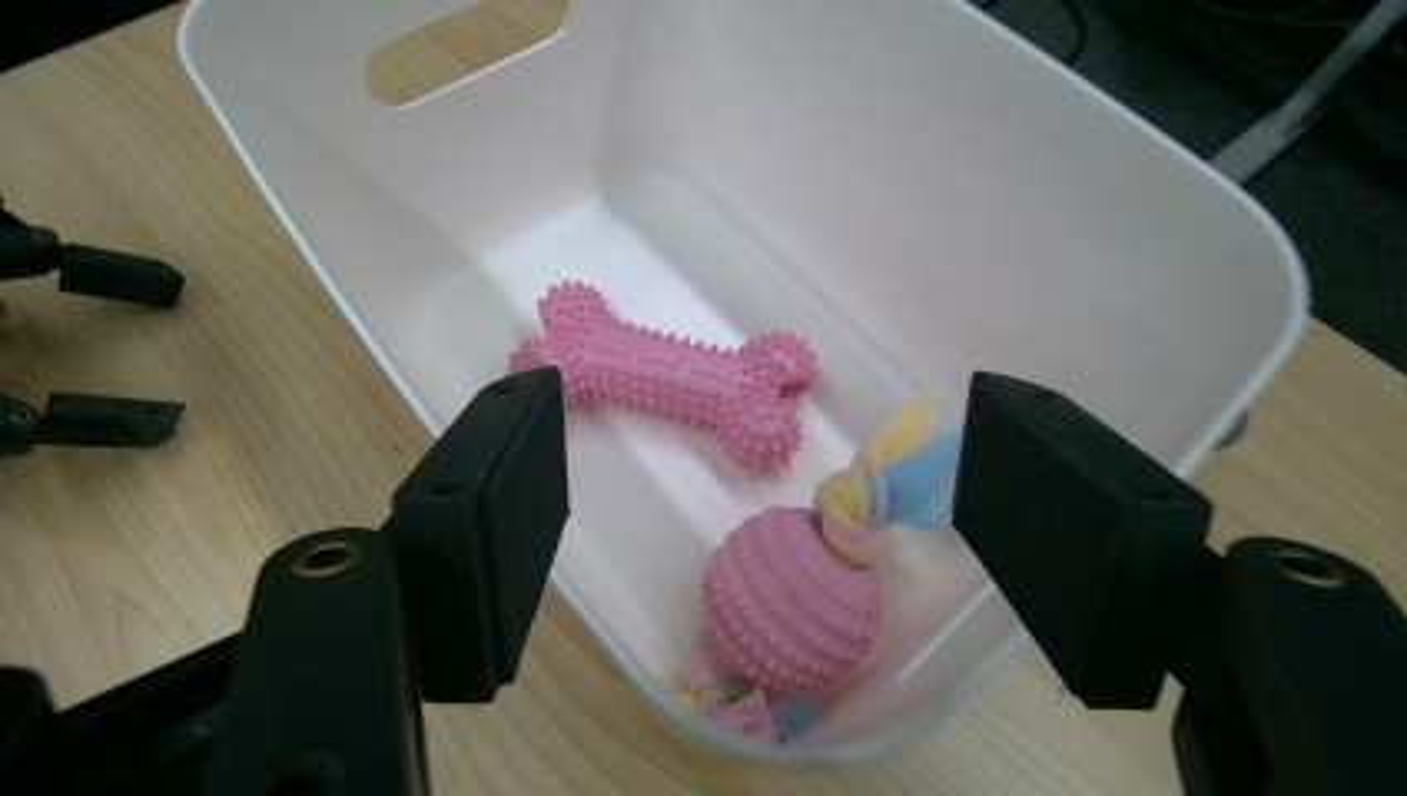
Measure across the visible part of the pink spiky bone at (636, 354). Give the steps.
Real size ≈ 10.2 cm
Edges: (544, 322), (795, 409)
Size in pixels = √((795 - 544)² + (409 - 322)²) = 266 px
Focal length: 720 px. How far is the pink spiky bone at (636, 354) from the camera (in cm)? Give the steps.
Distance = focal length · real size / size in pixels = 720 · 10.2 / 266 = 27.6 cm
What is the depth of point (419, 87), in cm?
39.1
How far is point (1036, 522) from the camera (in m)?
0.086
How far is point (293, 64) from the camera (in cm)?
22.3
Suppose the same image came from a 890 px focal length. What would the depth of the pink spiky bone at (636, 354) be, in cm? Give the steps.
Distance = focal length · real size / size in pixels = 890 · 10.2 / 266 = 34.1 cm
